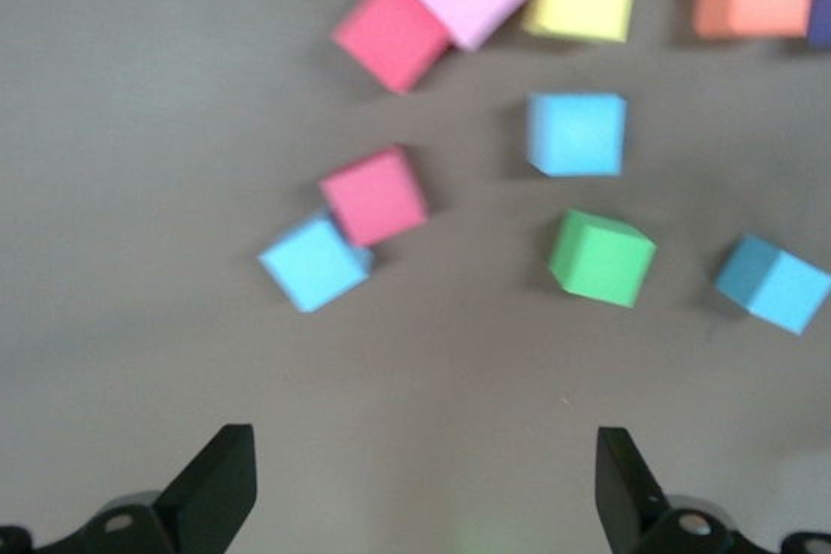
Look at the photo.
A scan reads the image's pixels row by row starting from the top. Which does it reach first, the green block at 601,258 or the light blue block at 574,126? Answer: the light blue block
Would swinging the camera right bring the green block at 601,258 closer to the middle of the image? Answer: yes
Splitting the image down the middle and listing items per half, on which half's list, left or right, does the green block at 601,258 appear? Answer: right
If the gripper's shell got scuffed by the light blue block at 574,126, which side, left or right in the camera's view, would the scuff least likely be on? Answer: left
